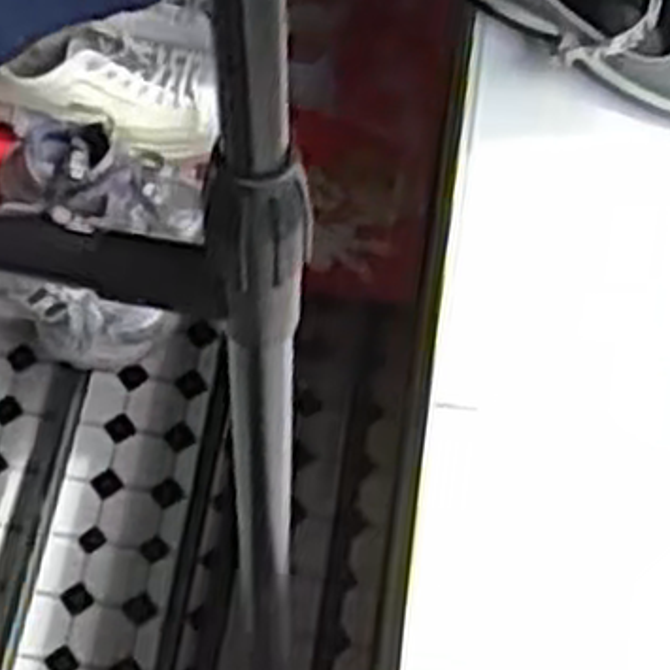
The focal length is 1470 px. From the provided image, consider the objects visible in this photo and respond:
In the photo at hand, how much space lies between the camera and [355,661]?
1.153 meters

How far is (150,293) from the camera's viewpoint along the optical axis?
0.469 meters

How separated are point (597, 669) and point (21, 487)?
574 millimetres

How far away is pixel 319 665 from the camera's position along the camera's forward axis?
1.148 metres

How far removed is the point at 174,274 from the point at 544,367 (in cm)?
46.9

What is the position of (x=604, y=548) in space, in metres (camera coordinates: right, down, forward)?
(0.148, 0.117, 0.831)

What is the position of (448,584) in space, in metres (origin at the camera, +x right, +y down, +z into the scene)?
(0.061, 0.134, 0.812)

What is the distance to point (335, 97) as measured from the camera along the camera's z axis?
4.283 feet

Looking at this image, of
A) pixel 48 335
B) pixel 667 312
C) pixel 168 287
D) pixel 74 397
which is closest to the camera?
pixel 168 287

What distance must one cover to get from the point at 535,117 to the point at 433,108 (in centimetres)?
28.0

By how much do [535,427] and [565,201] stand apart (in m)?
0.163

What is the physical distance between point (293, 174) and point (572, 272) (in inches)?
21.51

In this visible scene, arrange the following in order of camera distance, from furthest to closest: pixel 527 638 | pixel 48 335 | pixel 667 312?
1. pixel 48 335
2. pixel 667 312
3. pixel 527 638

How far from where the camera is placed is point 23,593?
115.8 centimetres

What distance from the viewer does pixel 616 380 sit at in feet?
2.915

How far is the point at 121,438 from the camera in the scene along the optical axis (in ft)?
4.065

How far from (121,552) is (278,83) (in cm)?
84.0

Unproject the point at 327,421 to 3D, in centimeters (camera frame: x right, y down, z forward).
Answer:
(-0.7, 7.4, 127.4)

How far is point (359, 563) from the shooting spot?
1.192 m

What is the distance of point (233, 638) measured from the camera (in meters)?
1.152

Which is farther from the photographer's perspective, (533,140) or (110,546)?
(110,546)

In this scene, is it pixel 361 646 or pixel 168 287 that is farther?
pixel 361 646

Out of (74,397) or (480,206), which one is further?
(74,397)
